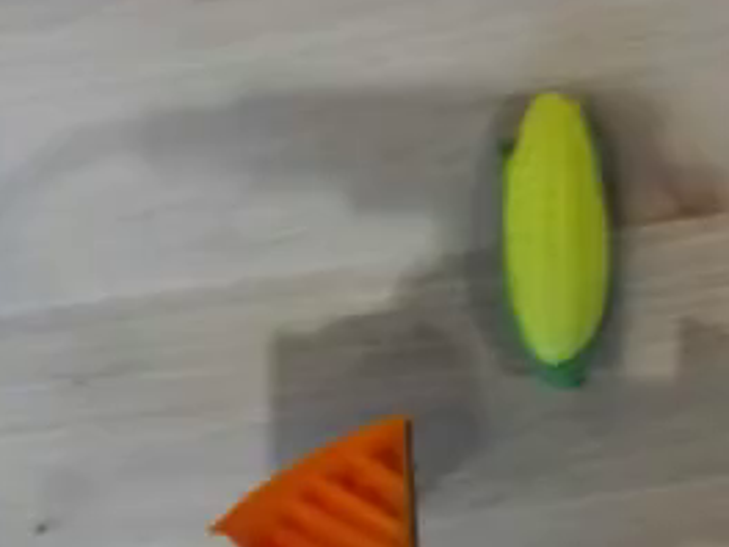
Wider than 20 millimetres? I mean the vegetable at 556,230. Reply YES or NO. YES
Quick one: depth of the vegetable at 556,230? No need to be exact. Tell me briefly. The distance from the camera to the vegetable at 556,230 is 314 millimetres.
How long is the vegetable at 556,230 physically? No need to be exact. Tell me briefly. The physical length of the vegetable at 556,230 comes to roughly 91 millimetres.
